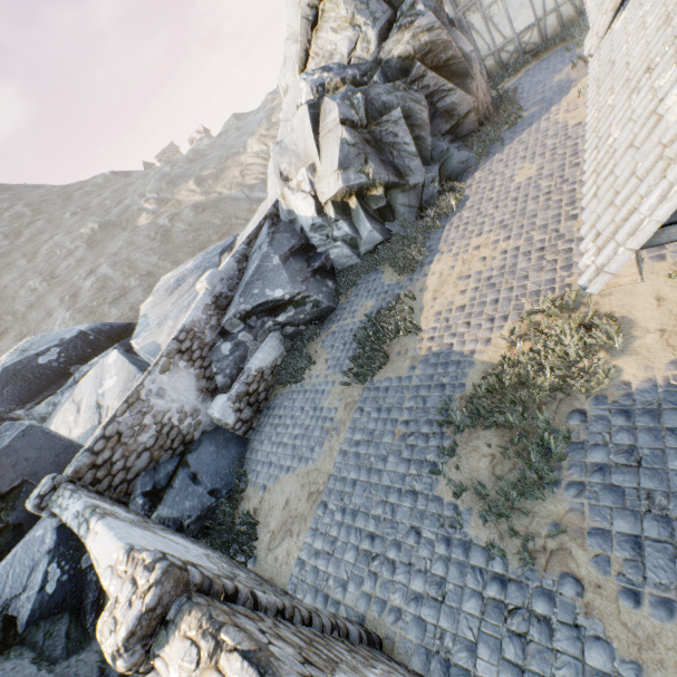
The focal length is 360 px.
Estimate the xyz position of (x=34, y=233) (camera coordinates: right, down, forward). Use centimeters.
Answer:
(-5745, -1975, 6819)

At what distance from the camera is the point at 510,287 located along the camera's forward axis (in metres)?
7.08

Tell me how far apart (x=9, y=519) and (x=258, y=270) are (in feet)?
27.5

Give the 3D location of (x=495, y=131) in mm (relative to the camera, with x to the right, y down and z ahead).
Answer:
(5364, -7064, 12081)

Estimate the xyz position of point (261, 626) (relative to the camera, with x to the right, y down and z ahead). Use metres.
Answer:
(-0.63, 2.38, 2.96)

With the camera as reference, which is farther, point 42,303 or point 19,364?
point 42,303

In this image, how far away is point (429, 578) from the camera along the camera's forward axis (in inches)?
185

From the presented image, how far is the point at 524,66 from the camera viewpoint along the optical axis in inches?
563

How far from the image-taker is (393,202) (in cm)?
1148

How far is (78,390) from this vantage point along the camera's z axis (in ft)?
43.0

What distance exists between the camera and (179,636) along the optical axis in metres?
2.70

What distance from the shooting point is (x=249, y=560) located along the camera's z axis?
693cm

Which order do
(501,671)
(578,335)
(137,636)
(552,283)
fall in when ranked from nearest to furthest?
(137,636) → (501,671) → (578,335) → (552,283)

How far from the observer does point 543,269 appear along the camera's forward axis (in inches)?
268

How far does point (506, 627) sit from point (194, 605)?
10.9 feet

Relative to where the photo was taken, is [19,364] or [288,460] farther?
[19,364]

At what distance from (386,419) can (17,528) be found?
8.71m

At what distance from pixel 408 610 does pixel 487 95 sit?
15605mm

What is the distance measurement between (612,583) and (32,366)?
19093 mm

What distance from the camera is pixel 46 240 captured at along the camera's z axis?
2518 inches

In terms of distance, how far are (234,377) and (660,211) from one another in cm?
983

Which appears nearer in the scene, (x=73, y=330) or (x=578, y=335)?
(x=578, y=335)

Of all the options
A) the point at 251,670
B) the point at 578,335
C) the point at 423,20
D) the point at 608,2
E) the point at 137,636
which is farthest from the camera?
the point at 423,20
